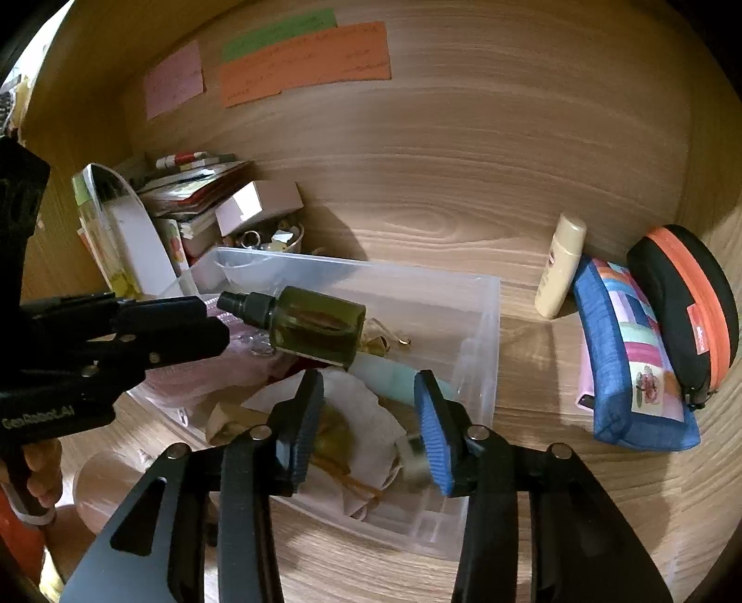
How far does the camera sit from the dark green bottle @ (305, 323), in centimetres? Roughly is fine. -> ~16 cm
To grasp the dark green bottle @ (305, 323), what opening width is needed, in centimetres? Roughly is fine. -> ~4 cm
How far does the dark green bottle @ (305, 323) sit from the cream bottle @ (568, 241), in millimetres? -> ~215 mm
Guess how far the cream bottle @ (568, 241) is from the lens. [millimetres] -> ~191 mm
